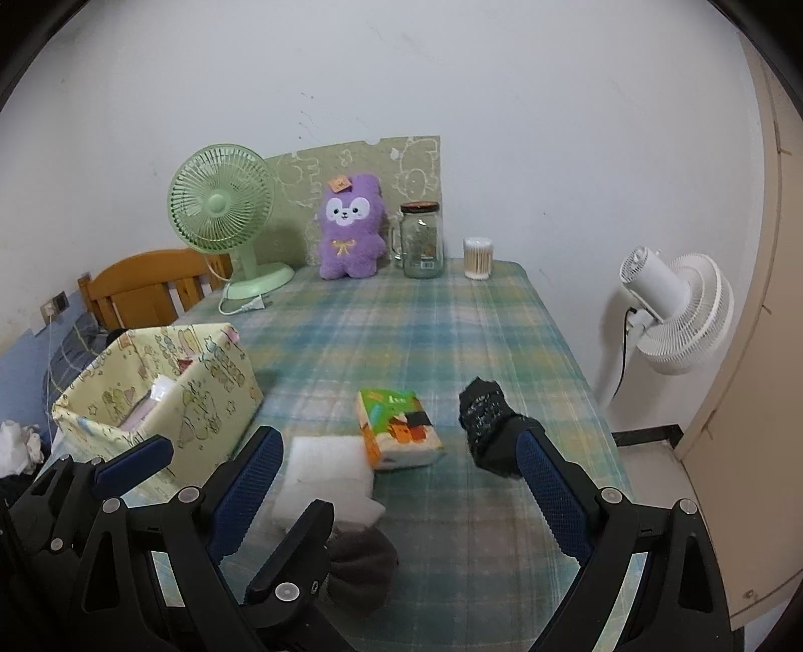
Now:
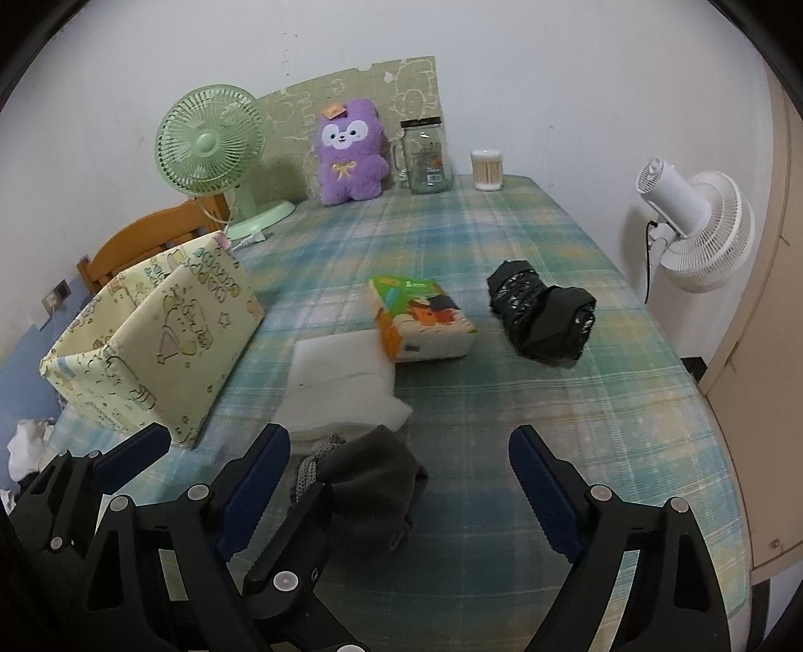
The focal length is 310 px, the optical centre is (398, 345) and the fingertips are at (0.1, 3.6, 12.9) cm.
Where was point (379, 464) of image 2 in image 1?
[374, 553]
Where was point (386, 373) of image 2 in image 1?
[367, 479]
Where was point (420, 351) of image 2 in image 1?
[395, 462]
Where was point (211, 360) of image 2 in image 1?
[219, 442]
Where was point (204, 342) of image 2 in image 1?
[214, 427]
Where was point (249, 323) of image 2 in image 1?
[250, 407]
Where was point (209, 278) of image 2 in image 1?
[219, 371]
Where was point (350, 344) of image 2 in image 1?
[339, 449]
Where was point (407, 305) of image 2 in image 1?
[388, 422]
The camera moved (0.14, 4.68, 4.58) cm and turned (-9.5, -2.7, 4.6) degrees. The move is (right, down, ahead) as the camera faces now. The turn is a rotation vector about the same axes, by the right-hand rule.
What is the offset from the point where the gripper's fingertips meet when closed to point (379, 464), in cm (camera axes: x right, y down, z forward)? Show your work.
Same point in image 1: (374, 553)
Lens distortion: too large to triangulate
Estimated depth ~ 11.9 cm
Right of the camera ~ -0.8 cm
Down from the camera ~ 4.8 cm
Offset = (right, down, depth) - fingertips = (-0.8, 4.8, 11.9) - (0.1, 3.6, 12.9) = (-0.9, 1.2, -1.0) cm
If I closed now, would that point be between the fingertips? yes
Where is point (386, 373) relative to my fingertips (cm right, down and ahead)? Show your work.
Same point in image 1: (367, 479)
Lens distortion: too large to triangulate
Estimated depth ~ 17.7 cm
Right of the camera = (x - centre x) * depth / focal length = (386 - 398) * 17.7 / 310 = -0.7 cm
Down from the camera = (y - centre y) * depth / focal length = (373 - 345) * 17.7 / 310 = 1.6 cm
Offset = (right, down, depth) - fingertips = (-0.7, 1.6, 17.7) - (0.1, 3.6, 12.9) = (-0.8, -2.0, 4.8) cm
If I closed now, would that point be between the fingertips? no
